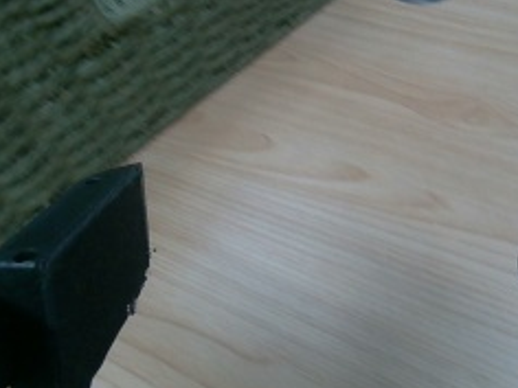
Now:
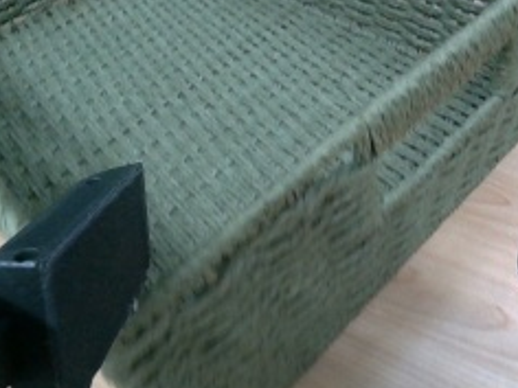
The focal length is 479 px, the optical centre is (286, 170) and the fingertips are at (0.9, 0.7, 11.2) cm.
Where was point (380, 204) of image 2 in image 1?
[102, 9]
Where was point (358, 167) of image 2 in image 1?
out of view
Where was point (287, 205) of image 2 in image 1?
out of view
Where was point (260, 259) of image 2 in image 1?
out of view
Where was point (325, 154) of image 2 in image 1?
out of view
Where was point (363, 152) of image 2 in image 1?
out of view
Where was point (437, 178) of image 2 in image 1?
[187, 10]
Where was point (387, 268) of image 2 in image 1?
[163, 103]
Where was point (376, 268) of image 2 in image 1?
[141, 93]
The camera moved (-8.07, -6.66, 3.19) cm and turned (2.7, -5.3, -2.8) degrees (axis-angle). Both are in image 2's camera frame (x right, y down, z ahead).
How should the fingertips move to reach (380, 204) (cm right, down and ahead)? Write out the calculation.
Match in image 1: (102, 9)
Lens distortion: small
Without the rotation = (102, 9) rotated by (-2.7, 5.3, 2.8) degrees = (161, 31)
Shift in x = 161 - 380 = -219 px
Pixels from centre = 161 - 286 = -125 px
Depth = (focal length * move right - pixels from centre * move ahead) / shift = (479 * (-8.07) - (-125) * 3.19) / (-219) = (-3865.53 - (-398.75)) / (-219) = -3466.78 / (-219) = 15.8 cm
Right of the camera = (x - centre x) * depth / focal length = (380 - 286) * 15.8 / 479 = 3.1 cm
Down from the camera = (y - centre y) * depth / focal length = (204 - 170) * 15.8 / 479 = 1.1 cm
Offset = (right, down, depth) - fingertips = (3.1, 1.1, 15.8) - (0.9, 0.7, 11.2) = (2.2, 0.4, 4.6) cm
If I closed now, would that point be between the fingertips? no
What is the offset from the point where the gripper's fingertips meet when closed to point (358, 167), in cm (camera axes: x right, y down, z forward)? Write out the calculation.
Match in image 1: out of view, so can't triangulate
Depth by eye ≈ 13.6 cm
Right of the camera = (x - centre x) * depth / focal length = (358 - 286) * 13.6 / 479 = 2.0 cm
Down from the camera = (y - centre y) * depth / focal length = (167 - 170) * 13.6 / 479 = -0.1 cm
Offset = (right, down, depth) - fingertips = (2.0, -0.1, 13.6) - (0.9, 0.7, 11.2) = (1.1, -0.8, 2.4) cm
If I closed now, would that point be between the fingertips? no
